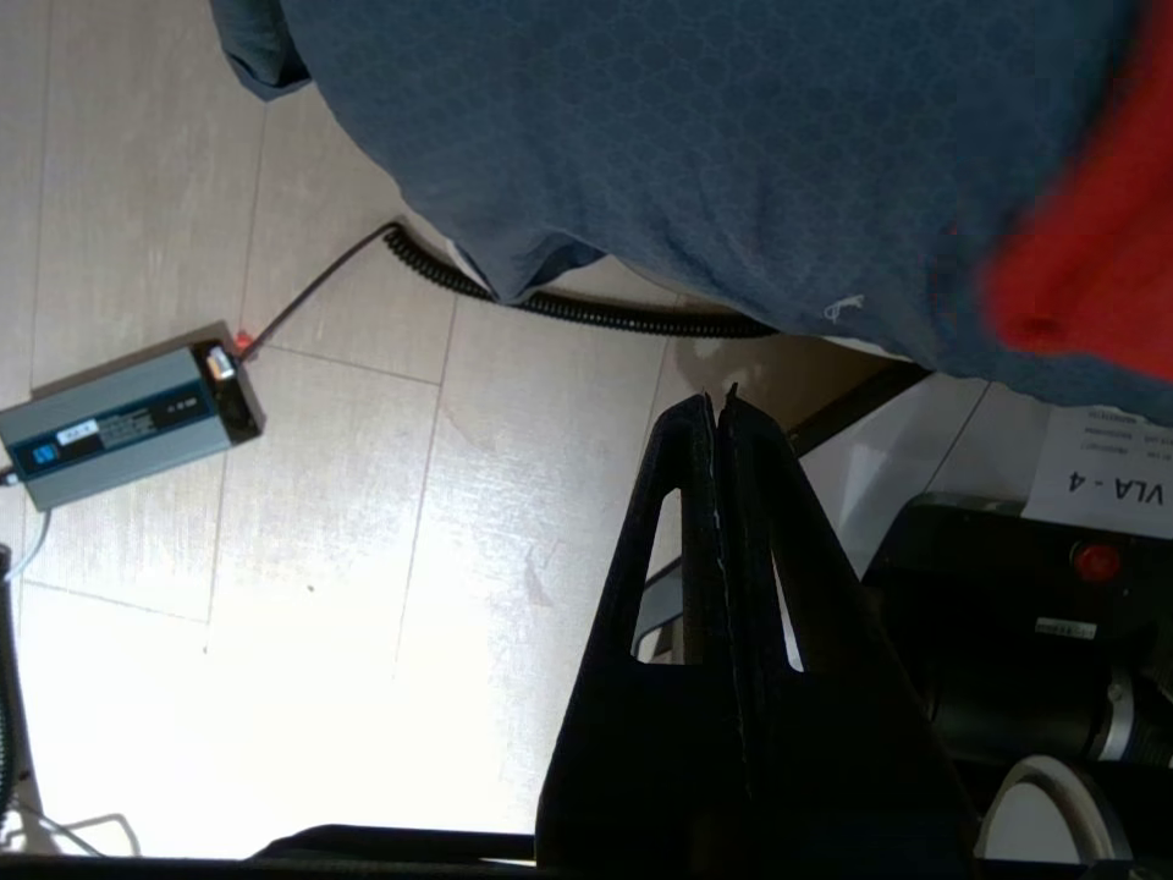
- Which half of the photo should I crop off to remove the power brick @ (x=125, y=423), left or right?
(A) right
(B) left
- B
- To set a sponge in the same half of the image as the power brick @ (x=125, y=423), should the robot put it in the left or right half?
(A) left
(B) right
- A
